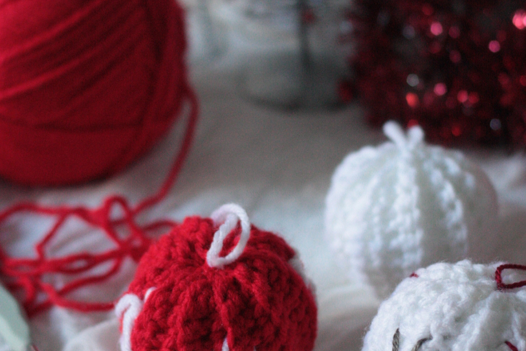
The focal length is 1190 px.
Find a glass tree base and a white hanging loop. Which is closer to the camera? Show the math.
Glass tree base: pixel (292, 81), depth ≈ 61.1 cm
White hanging loop: pixel (224, 231), depth ≈ 39.1 cm
Depths: 39.1 < 61.1
Closer to the camera: white hanging loop
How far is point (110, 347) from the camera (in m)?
0.432
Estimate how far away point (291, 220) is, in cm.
50.5
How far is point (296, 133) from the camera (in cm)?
57.1
